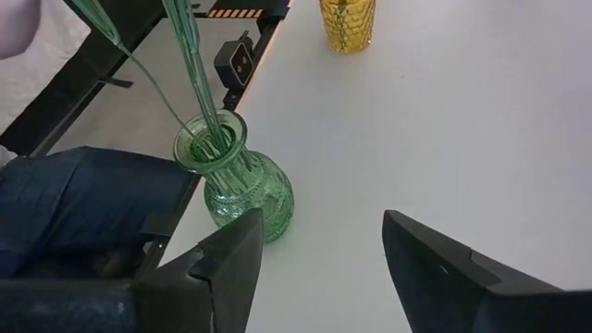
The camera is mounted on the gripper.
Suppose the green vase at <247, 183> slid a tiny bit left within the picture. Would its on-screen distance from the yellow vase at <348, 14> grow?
yes
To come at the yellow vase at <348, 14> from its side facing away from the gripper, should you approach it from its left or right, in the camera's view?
right
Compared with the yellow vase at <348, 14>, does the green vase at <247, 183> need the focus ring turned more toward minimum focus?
yes
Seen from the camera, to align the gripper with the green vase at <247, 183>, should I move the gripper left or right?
left
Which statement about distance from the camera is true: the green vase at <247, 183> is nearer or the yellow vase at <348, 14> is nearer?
the green vase is nearer
